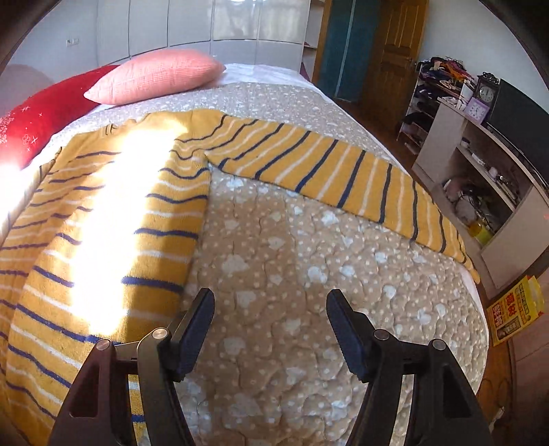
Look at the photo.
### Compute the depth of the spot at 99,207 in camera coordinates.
0.160 m.

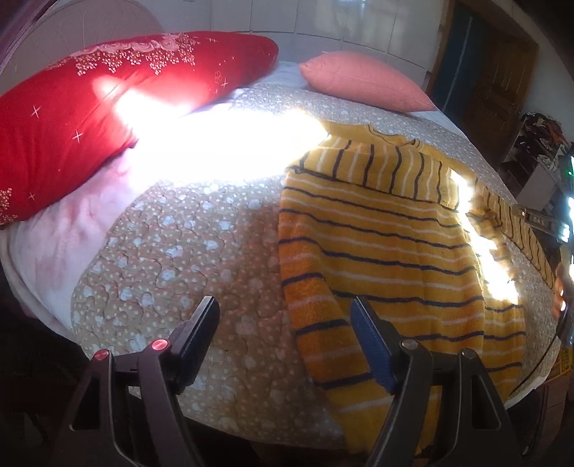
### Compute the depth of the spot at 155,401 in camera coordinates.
0.043 m.

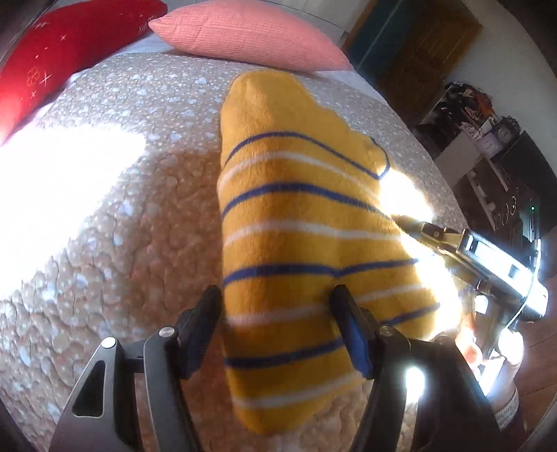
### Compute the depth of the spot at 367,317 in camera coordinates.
0.081 m.

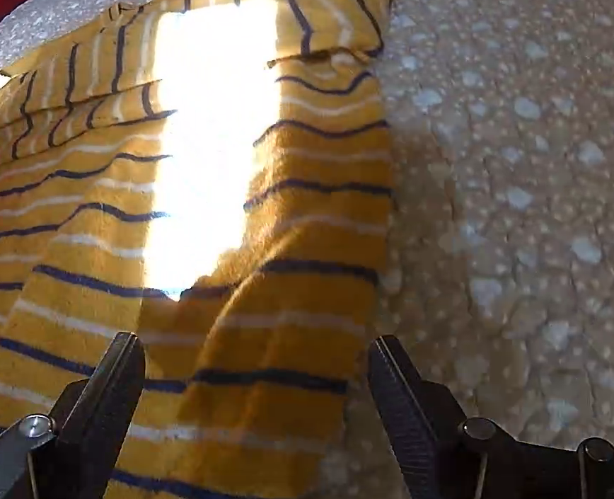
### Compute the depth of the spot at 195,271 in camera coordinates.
0.185 m.

